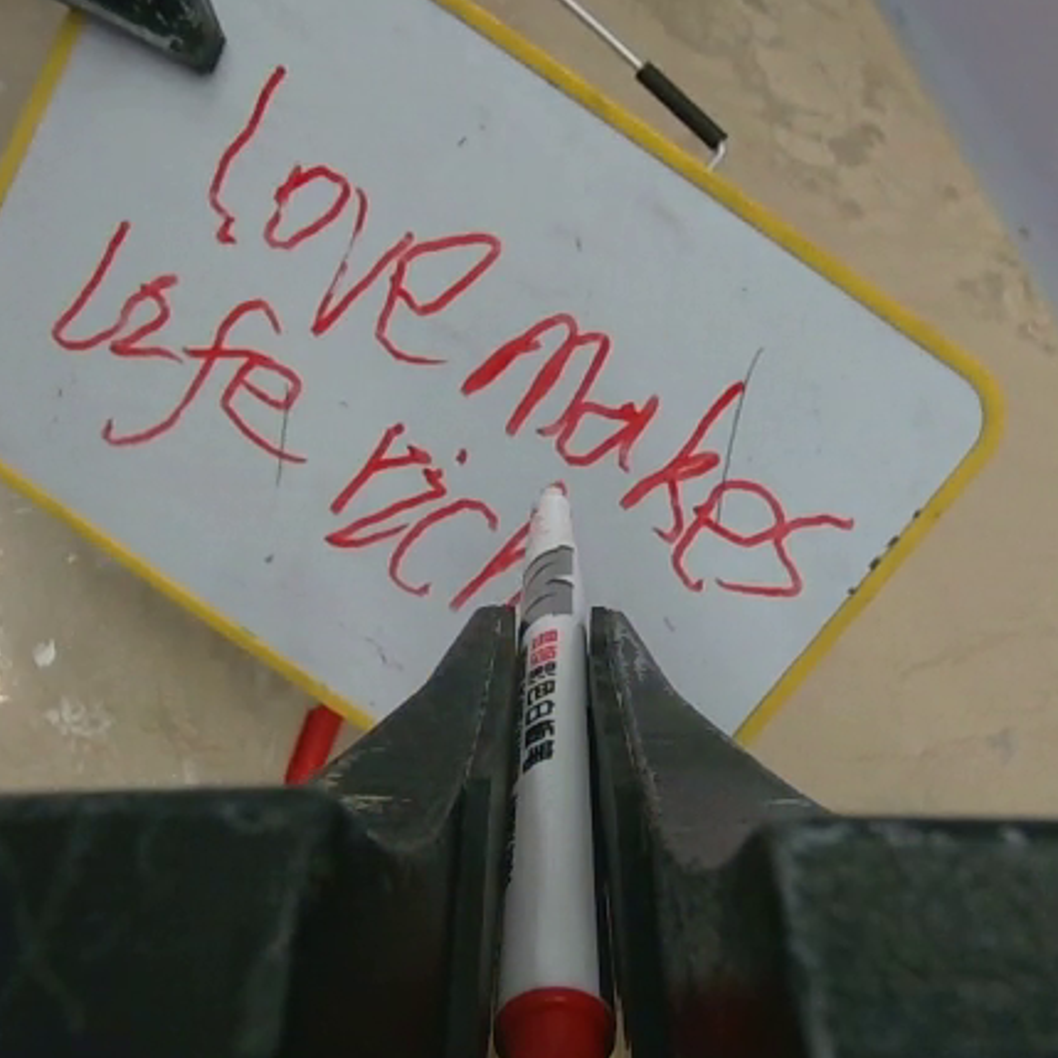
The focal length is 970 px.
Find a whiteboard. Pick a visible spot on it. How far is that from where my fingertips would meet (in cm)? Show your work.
Where the fingertips would meet: pixel (555, 630), depth ~ 14.9 cm
Whiteboard: pixel (289, 314), depth ~ 28.8 cm
Forward = object depth - fingertip depth = 28.8 - 14.9 = 13.9 cm
Right of the fingertips ~ -8.0 cm
Down from the fingertips ~ -7.7 cm
Distance = sqrt(forward**2 + right**2 + down**2) = sqrt(13.9**2 + (-8.0)**2 + (-7.7)**2) = 17.8 cm
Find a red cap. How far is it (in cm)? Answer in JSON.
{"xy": [553, 1029], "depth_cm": 7.7}
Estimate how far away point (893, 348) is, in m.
0.263
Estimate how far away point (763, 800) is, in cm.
8.0
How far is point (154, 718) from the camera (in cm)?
39.8
